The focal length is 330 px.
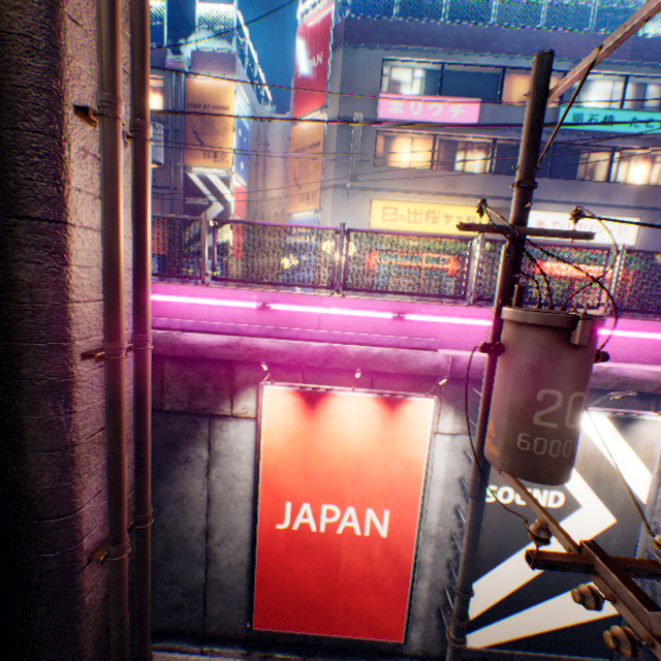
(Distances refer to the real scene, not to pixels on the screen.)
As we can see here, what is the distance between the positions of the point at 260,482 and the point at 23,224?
4458 millimetres

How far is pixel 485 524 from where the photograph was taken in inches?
209

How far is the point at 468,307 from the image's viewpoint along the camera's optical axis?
19.1ft

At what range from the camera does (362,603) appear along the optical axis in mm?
5566

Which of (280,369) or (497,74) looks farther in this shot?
(497,74)

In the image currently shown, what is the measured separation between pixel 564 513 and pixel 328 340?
4649mm

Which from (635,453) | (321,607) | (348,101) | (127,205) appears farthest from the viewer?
(348,101)

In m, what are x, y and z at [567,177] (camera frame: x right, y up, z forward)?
(11.43, 7.40, 15.94)

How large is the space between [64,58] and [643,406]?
9125 mm

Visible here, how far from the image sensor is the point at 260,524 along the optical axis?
5402mm

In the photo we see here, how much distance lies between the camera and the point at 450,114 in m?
14.9

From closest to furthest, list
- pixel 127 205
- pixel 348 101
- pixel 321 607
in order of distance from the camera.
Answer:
pixel 127 205, pixel 321 607, pixel 348 101

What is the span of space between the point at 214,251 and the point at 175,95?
1706 centimetres

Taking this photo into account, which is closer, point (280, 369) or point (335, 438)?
point (335, 438)

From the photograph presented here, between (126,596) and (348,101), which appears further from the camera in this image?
(348,101)

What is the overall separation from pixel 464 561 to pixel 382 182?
49.1 feet

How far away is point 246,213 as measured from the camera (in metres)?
21.0

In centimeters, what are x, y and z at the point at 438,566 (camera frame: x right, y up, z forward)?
(202, -442, 618)

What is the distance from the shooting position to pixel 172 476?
6.07 metres

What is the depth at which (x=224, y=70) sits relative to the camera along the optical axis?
1750cm

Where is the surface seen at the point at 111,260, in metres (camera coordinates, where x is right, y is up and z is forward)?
(-2.38, 0.76, 3.58)

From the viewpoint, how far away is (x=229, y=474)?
19.7ft

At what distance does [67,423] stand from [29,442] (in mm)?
382
